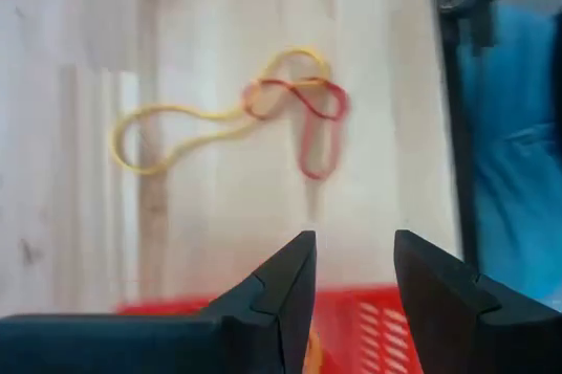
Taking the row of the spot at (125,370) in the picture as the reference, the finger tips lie above it.
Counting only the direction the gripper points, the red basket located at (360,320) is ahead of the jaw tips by 3.3 inches.
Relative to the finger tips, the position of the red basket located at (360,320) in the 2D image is lower.
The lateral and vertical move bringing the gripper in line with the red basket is 0.4 inches to the right and 4.0 inches down.
